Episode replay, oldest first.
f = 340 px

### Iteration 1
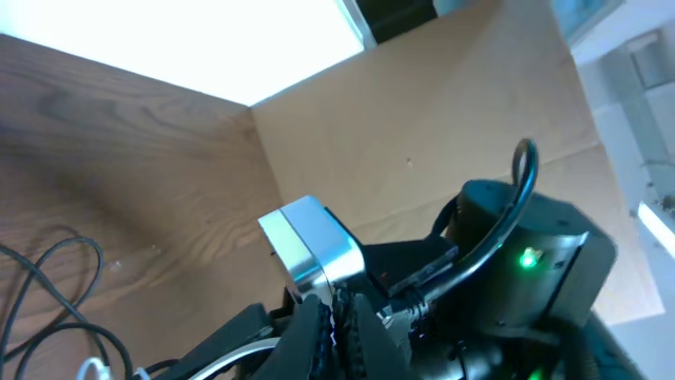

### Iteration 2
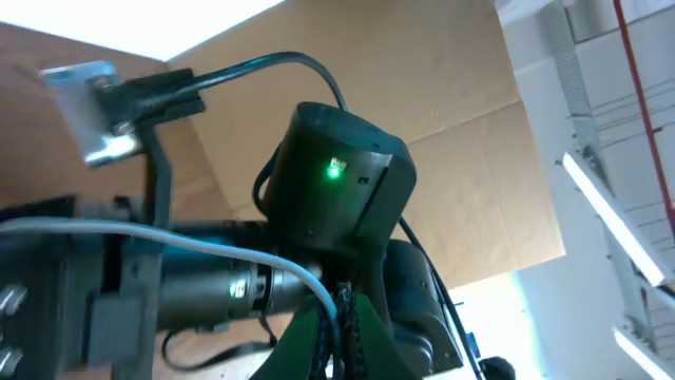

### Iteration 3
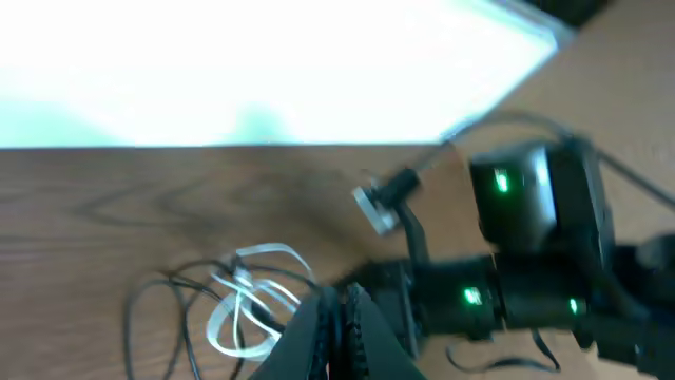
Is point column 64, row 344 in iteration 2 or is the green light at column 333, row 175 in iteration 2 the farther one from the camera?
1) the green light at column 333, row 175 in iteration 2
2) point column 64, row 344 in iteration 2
1) the green light at column 333, row 175 in iteration 2
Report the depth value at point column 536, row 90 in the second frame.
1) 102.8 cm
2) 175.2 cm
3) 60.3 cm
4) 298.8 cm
4) 298.8 cm
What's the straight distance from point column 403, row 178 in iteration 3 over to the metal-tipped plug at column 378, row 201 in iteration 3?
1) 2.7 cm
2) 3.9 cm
1) 2.7 cm
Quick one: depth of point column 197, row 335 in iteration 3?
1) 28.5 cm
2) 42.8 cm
2) 42.8 cm
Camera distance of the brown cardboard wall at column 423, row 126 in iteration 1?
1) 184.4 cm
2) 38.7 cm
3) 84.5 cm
3) 84.5 cm
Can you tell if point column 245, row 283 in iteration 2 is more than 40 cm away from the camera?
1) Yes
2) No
2) No
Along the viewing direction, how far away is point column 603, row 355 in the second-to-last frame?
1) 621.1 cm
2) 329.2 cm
2) 329.2 cm
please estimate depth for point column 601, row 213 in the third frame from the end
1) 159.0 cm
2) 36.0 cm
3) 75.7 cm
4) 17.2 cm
3) 75.7 cm
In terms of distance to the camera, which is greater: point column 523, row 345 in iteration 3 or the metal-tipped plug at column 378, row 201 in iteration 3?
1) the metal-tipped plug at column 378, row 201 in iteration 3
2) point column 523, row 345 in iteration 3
2) point column 523, row 345 in iteration 3
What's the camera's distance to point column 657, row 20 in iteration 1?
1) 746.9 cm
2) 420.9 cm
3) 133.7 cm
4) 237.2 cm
4) 237.2 cm
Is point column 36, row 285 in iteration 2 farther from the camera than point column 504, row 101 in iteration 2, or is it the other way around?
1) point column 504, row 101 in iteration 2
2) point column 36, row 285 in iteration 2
1) point column 504, row 101 in iteration 2
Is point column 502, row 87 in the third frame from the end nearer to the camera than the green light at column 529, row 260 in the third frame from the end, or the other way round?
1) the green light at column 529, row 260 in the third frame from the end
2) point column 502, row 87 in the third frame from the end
1) the green light at column 529, row 260 in the third frame from the end
